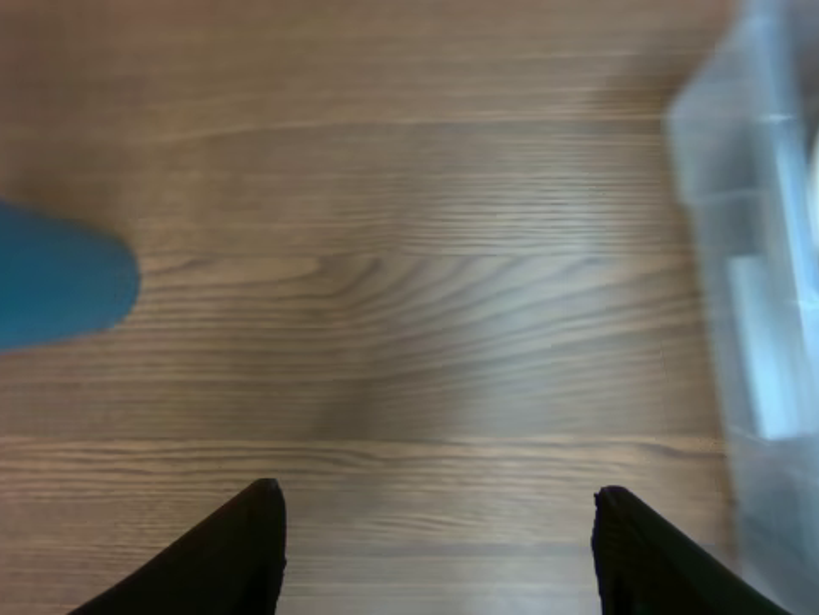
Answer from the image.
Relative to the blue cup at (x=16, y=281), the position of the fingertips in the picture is lower.
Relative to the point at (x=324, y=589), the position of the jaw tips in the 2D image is higher.
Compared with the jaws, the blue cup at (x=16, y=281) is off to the left.
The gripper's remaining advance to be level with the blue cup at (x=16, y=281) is 16 centimeters.
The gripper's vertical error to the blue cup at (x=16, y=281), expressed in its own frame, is 3 centimeters down.
